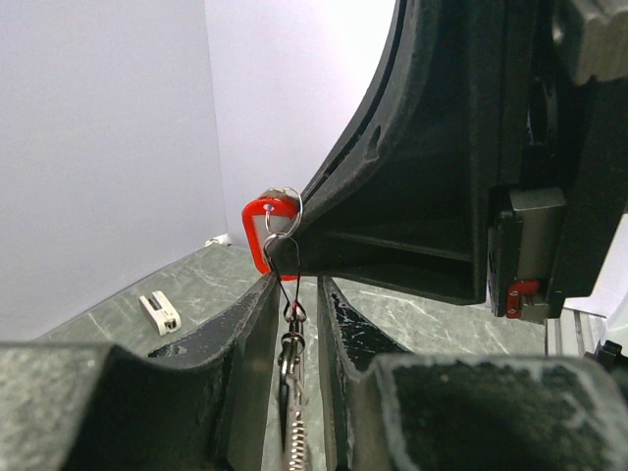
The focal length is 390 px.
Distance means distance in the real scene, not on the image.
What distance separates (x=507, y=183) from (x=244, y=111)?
80.2 cm

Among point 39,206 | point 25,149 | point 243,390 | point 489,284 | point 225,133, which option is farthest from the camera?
point 225,133

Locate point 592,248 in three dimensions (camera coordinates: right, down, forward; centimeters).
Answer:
(6.1, 0.2, 8.3)

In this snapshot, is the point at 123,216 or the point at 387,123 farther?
the point at 123,216

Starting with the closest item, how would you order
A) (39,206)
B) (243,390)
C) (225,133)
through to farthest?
(243,390) < (39,206) < (225,133)

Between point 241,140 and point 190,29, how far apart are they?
235 millimetres

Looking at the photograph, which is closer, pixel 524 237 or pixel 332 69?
pixel 524 237

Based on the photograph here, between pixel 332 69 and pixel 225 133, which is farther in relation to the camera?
pixel 225 133

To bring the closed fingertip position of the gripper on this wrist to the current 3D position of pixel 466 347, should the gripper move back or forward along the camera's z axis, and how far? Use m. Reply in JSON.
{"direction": "forward", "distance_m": 0.429}

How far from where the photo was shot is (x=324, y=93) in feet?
2.358

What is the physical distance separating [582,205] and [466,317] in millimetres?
625

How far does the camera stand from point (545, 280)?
3.86 inches

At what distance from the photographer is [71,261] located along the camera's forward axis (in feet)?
2.147

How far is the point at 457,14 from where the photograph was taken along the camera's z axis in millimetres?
67

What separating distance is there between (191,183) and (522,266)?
32.77 inches

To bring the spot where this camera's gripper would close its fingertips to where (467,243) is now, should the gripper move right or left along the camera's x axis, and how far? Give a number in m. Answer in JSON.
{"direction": "right", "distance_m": 0.042}

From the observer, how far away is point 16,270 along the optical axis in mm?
583

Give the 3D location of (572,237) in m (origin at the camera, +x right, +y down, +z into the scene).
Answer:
(0.056, 0.000, 0.082)

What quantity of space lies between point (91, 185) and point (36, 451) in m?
0.729

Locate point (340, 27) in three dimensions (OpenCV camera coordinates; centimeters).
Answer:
(4.8, -36.3, 66.0)

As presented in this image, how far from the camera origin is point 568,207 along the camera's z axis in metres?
0.077

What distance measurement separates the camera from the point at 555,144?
8.0 centimetres

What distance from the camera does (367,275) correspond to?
137 millimetres

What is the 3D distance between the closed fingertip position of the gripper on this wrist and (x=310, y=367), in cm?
42.9

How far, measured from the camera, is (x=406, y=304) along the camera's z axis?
2.241 ft

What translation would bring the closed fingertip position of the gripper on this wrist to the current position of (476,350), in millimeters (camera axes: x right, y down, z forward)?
(243, 150, 422)

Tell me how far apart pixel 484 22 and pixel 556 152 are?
0.034 metres
